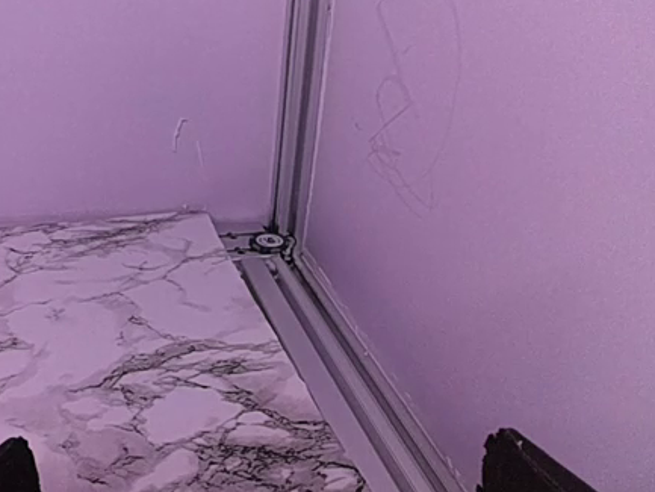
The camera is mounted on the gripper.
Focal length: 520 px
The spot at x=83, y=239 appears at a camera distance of 430 mm.
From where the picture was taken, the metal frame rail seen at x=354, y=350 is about 391 mm away.
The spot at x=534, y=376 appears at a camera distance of 254 mm.
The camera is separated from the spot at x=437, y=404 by 333 mm.
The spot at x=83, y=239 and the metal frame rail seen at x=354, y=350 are 254 mm apart.
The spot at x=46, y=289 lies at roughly 358 mm from the camera.
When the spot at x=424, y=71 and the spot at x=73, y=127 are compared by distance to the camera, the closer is the spot at x=424, y=71.
